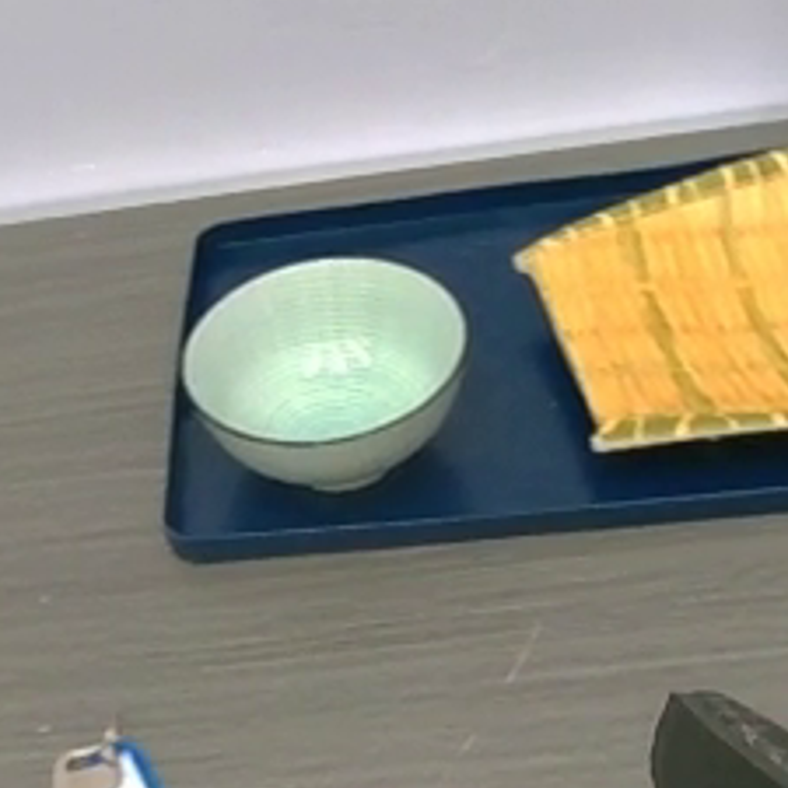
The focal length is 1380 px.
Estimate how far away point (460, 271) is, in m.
0.64
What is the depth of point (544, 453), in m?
0.55
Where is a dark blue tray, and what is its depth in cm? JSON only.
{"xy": [506, 467], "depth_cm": 54.9}
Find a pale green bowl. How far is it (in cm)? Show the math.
Location: (327, 362)
Endpoints: (183, 374), (460, 374)
Span in the image = 460 - 183 = 277 px
Real span ≈ 10.7 cm
Distance = focal length × real span / span in the image = 1380 × 10.7 / 277 = 53.3 cm
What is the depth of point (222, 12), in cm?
68.1
